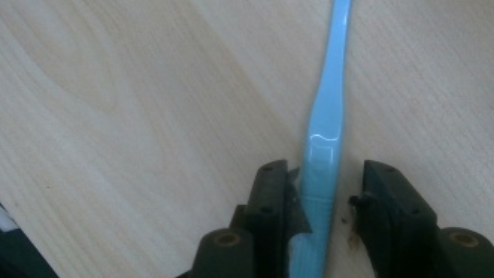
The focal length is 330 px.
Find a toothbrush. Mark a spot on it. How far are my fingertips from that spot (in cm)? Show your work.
Where the fingertips would meet: at (320, 183), depth ≈ 11.2 cm
Toothbrush: at (323, 150), depth ≈ 11.1 cm
Ahead = object depth - fingertip depth = 11.1 - 11.2 = -0.1 cm
Right of the fingertips ≈ 0.1 cm
Down from the fingertips ≈ -1.1 cm
Distance = sqrt(ahead^2 + right^2 + down^2) = sqrt((-0.1)^2 + 0.1^2 + (-1.1)^2) = 1.1 cm
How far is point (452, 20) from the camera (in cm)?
10.7
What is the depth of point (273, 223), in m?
0.070
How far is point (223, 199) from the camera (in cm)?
12.2
